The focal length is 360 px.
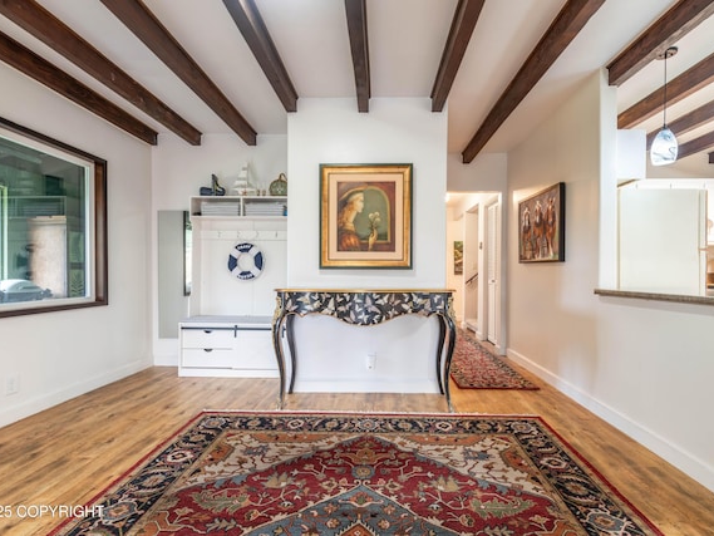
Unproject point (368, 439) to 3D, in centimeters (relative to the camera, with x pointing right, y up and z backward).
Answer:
(7, -107, -227)

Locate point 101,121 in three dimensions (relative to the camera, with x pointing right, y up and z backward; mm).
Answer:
(-2358, 1356, -3431)

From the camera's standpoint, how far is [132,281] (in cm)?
386

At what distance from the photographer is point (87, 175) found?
3.38 metres

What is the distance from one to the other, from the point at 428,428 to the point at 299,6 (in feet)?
8.91

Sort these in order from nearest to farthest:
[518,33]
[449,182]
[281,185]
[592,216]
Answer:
[518,33]
[592,216]
[281,185]
[449,182]

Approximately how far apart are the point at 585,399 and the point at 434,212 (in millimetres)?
1917

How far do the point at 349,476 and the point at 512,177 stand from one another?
3872mm

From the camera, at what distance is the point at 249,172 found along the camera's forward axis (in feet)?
13.3

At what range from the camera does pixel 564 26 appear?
2.08 metres

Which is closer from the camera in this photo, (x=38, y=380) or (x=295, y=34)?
(x=295, y=34)

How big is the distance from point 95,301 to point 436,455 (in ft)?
10.6

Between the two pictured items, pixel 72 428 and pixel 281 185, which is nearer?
pixel 72 428

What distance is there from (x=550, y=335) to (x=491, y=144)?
7.45ft

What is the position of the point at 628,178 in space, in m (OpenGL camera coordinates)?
(2.06, 0.68, -2.69)

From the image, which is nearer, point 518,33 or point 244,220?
point 518,33

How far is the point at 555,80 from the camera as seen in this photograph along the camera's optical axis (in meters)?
2.79

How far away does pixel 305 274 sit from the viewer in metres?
3.23

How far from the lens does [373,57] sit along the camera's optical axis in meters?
2.58

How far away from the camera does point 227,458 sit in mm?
2074

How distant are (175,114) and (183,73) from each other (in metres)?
1.08

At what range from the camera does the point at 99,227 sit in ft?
11.3

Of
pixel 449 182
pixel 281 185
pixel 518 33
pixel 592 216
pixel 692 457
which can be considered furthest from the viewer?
pixel 449 182
